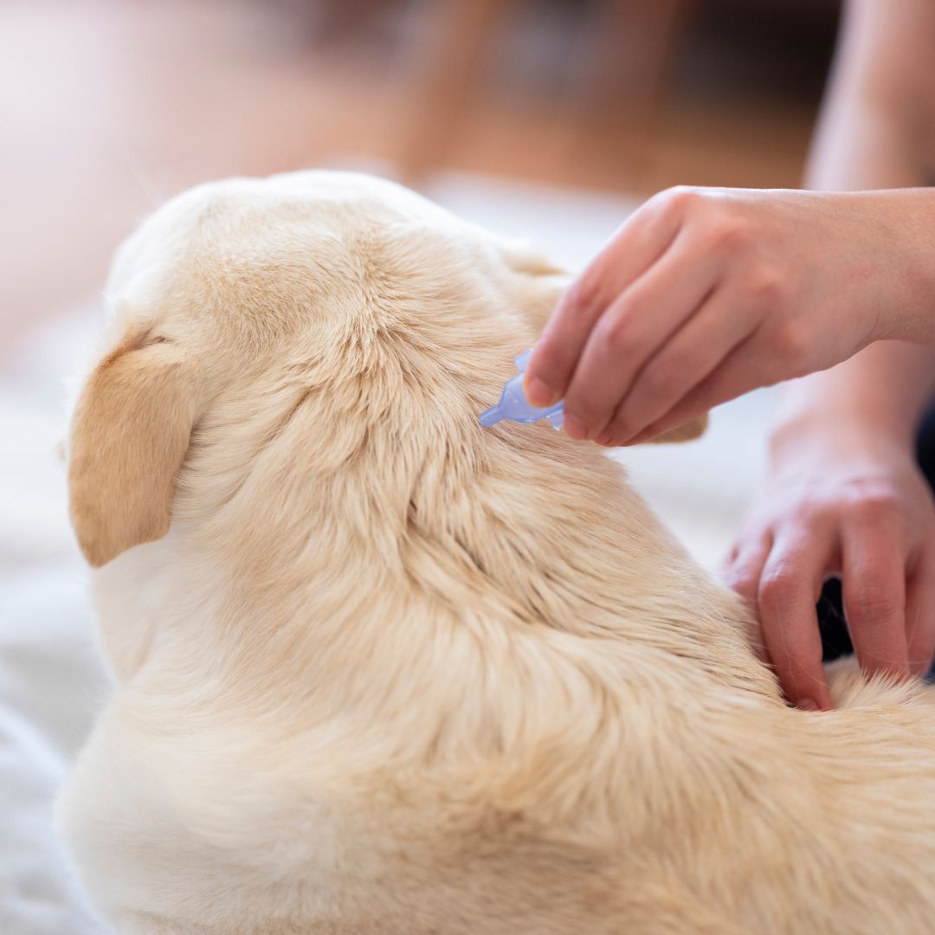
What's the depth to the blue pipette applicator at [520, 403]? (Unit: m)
0.611 m.
